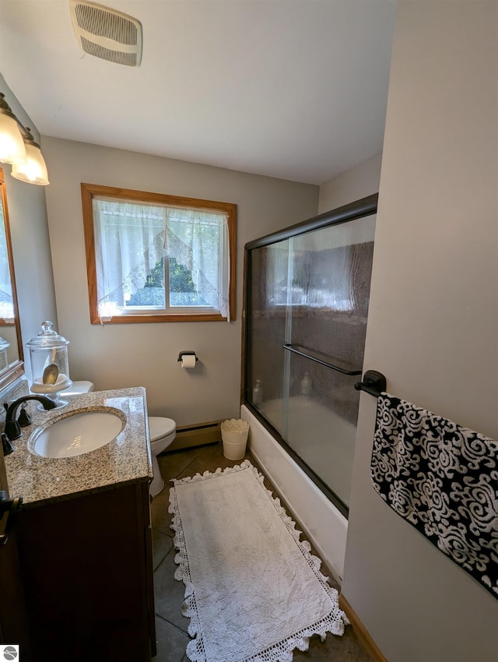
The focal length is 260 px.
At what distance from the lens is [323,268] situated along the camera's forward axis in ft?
4.97

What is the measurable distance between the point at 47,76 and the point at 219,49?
84cm

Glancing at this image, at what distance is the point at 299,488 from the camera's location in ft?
5.31

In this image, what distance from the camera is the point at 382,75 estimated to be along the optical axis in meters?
1.19

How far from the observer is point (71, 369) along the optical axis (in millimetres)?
1931

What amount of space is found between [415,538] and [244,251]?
81.3 inches

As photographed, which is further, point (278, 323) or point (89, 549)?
point (278, 323)

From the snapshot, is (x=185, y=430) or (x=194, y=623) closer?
(x=194, y=623)

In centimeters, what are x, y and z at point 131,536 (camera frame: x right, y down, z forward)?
(-37, 65, 83)

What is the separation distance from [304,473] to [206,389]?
1.10 meters

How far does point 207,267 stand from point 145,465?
1.62 metres

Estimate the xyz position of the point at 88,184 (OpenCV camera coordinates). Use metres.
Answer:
(-1.10, -1.01, 1.79)

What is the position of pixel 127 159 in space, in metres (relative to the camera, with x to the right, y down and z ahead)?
(-0.87, -1.23, 1.86)

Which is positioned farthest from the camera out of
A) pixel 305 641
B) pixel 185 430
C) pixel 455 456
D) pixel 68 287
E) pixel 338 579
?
pixel 185 430

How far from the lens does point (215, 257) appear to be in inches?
85.4

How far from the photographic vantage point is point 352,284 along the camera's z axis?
4.26 feet

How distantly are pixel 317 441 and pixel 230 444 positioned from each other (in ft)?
2.76

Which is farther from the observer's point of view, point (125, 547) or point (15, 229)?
point (15, 229)

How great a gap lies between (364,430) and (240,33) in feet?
5.32

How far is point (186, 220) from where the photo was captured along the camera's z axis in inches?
81.0

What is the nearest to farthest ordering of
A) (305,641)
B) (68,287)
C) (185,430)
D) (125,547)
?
(125,547) < (305,641) < (68,287) < (185,430)

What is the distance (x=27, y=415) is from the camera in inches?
43.3

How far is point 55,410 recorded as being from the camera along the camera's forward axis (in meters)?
1.23
